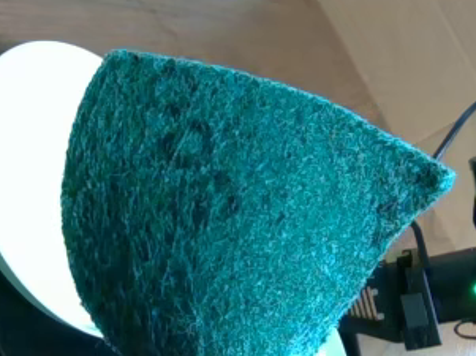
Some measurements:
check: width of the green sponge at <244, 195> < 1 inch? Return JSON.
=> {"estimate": false}
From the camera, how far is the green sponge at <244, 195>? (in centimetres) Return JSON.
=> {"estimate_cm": 8.6}
